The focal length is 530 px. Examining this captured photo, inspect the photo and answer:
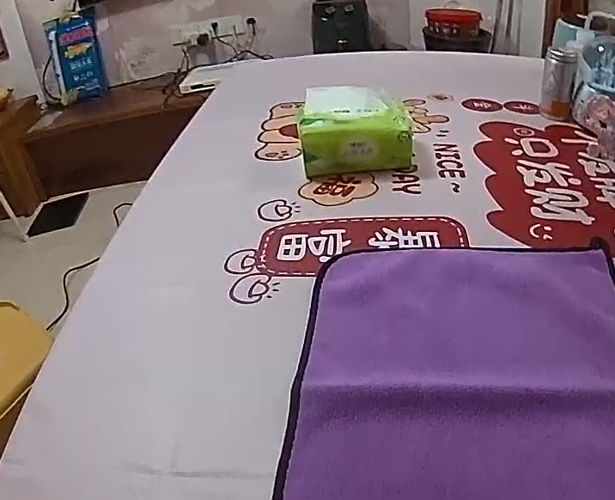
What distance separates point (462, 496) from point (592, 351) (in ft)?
0.580

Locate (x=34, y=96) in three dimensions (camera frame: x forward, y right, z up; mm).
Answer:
(2374, -1376, 848)

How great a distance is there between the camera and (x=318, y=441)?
0.353m

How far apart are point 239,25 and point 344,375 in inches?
87.35

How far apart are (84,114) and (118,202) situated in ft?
1.508

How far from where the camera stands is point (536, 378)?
0.368m

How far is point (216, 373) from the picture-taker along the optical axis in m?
0.425

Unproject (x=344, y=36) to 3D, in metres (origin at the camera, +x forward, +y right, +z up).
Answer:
(2.004, 0.126, 0.867)

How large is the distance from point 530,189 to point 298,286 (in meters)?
0.312

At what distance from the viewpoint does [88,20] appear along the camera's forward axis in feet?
7.320

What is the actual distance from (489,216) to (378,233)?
12.6 cm

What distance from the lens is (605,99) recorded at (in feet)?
2.057

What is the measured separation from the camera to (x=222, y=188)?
668 millimetres

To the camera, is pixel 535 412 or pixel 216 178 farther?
pixel 216 178

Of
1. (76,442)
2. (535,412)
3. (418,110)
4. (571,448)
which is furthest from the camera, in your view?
(418,110)

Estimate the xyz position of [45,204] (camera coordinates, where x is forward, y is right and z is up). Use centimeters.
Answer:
(240.8, -129.2, 28.7)

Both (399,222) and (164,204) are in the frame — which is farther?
(164,204)

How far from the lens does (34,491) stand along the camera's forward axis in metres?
0.351

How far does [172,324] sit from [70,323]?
0.394 feet

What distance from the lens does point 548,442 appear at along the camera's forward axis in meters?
0.326

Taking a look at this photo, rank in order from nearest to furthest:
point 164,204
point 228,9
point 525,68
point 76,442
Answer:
point 76,442, point 164,204, point 525,68, point 228,9

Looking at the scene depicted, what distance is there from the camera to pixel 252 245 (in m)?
0.560

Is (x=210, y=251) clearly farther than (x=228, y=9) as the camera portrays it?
No
